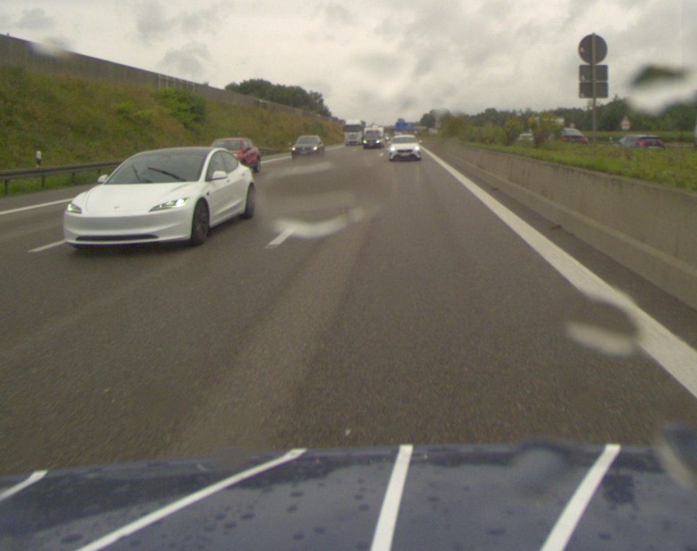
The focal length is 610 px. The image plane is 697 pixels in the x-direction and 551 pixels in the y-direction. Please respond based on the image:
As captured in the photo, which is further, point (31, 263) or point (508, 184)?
point (508, 184)

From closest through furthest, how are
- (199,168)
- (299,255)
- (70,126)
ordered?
(299,255) → (199,168) → (70,126)

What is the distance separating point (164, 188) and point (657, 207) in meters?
7.52

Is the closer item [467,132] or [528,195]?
[528,195]

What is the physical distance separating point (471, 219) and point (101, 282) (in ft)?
21.0

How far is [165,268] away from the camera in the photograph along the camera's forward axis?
8.51m

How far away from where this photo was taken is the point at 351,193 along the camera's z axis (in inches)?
676

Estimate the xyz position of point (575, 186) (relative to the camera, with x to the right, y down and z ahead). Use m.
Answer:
(3.42, -1.30, 8.74)

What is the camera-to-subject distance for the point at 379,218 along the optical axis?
1196cm

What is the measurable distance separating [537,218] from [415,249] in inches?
131

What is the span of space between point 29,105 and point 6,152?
7544 millimetres

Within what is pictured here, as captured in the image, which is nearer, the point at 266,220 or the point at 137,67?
the point at 266,220

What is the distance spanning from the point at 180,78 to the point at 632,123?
49.9m

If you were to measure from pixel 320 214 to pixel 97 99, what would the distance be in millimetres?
36005

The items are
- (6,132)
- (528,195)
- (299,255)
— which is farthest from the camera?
(6,132)

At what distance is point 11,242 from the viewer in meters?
11.2

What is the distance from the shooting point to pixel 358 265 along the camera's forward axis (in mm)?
7976

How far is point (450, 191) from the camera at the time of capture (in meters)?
16.4

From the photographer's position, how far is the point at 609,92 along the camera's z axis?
46.1ft

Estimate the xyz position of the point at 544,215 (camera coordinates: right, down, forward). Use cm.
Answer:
(343, -103, 1029)

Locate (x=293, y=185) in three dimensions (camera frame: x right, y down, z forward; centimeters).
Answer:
(-175, -310, 2087)

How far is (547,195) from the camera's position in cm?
1033

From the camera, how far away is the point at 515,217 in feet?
37.1
